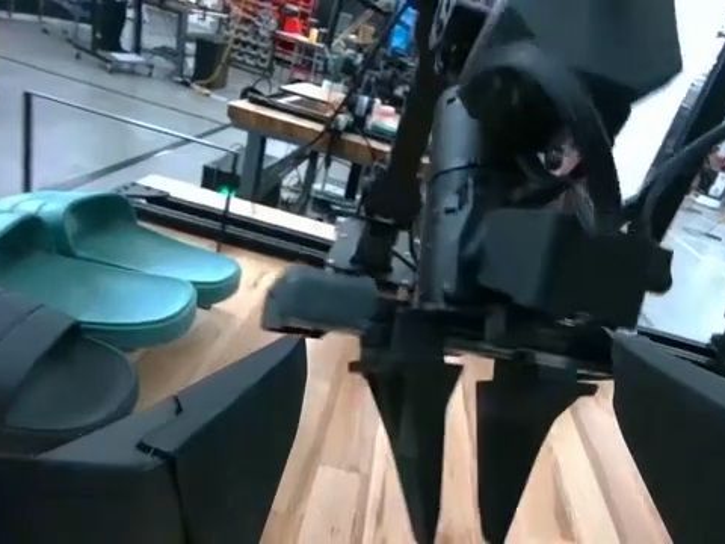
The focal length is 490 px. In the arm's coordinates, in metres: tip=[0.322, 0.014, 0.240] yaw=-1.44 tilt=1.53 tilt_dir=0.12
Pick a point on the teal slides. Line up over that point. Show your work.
Teal slides: pixel (74, 263)
Where the gripper would land: below the image
Error right in the image: about -0.273 m
Error up in the image: about 0.291 m
Image right, in the arm's axes = (cos(yaw), sin(yaw)) = (cos(-1.44), sin(-1.44)) = (0.130, -0.991)
Image up, in the arm's axes = (-sin(yaw), cos(yaw)) = (0.991, 0.130)
Move = error right * image right + error up * image up = -0.273 * (0.130, -0.991) + 0.291 * (0.991, 0.130) = (0.253, 0.308) m
Target = tip + move = (0.322, 0.014) + (0.253, 0.308) = (0.575, 0.322) m
Distance to move = sqrt(0.253^2 + 0.308^2) = 0.399 m
Lined up before the move (within 0.02 m)? 0.399 >= 0.02, so no
